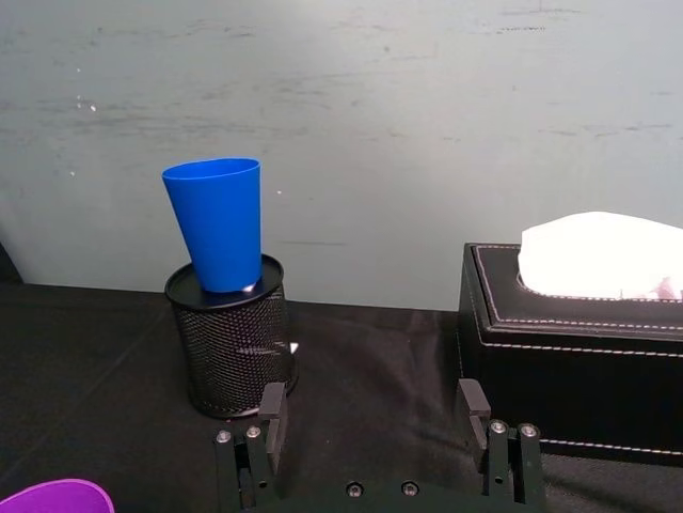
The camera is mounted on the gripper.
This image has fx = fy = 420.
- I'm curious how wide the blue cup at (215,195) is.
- approx. 5.1 centimeters
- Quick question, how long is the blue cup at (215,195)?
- approx. 9.3 centimeters
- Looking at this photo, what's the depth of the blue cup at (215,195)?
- approx. 25.1 centimeters
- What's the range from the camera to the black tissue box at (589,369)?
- approx. 24.0 centimeters
